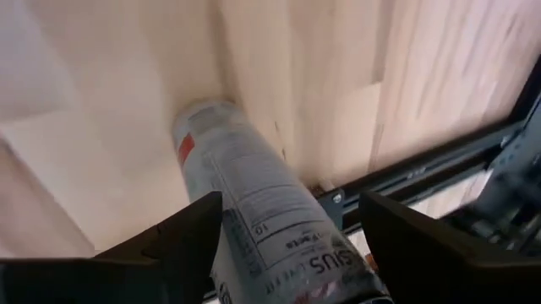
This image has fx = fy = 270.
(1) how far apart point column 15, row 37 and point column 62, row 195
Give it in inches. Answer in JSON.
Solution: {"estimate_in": 3.9}
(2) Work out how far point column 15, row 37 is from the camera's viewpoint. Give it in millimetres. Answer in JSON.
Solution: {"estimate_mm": 133}
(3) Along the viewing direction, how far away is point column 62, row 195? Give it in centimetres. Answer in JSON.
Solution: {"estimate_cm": 18.2}
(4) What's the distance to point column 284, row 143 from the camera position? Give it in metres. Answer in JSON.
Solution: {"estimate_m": 0.239}
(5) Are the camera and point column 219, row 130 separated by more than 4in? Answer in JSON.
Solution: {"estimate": true}
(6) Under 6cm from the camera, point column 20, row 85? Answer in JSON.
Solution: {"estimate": false}
